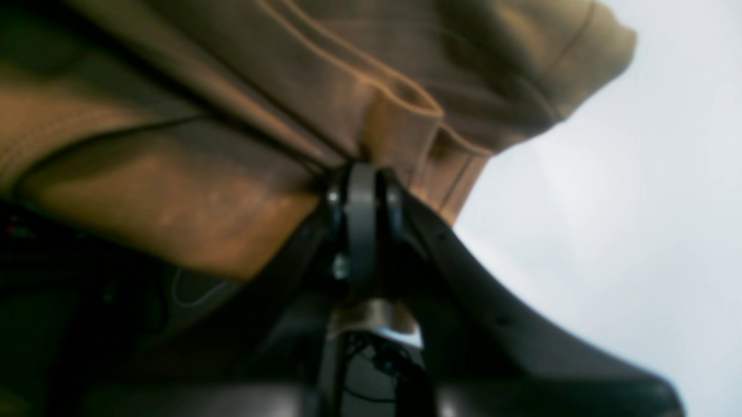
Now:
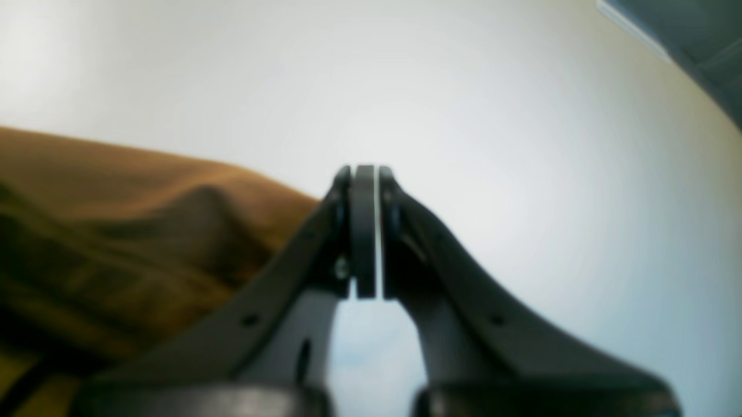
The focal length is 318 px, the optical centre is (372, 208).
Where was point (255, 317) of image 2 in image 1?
on the gripper
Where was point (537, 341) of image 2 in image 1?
on the gripper
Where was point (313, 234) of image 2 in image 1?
on the gripper
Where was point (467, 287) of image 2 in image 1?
on the gripper
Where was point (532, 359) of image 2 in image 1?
on the gripper
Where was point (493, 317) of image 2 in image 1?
on the gripper
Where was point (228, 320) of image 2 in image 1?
on the gripper
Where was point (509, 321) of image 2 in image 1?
on the gripper
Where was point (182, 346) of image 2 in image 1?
on the gripper
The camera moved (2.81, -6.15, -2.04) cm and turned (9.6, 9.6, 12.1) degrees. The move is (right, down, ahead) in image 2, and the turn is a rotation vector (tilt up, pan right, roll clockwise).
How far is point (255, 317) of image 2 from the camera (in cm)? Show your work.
Match in image 1: it moves with the camera, so can't triangulate
Depth by eye: about 5.8 cm
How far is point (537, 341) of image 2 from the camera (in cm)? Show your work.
Match in image 1: it moves with the camera, so can't triangulate
Depth by eye: about 5.1 cm
